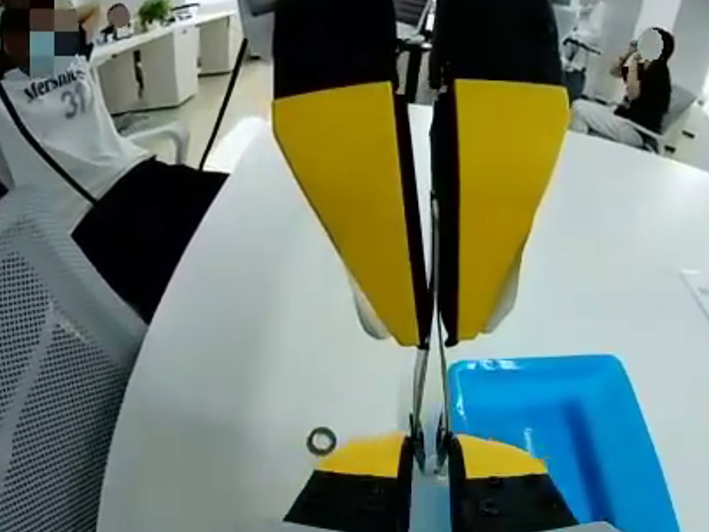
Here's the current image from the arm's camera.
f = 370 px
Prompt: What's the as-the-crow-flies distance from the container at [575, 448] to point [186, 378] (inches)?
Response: Around 10.9 inches

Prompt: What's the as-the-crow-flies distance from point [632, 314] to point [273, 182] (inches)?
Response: Around 16.6 inches

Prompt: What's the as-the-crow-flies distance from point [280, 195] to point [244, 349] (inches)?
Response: Around 8.1 inches

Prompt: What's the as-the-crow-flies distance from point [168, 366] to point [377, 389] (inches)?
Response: Around 6.2 inches

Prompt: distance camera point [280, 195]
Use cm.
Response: Around 41.4 centimeters

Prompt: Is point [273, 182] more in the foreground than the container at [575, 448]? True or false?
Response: False

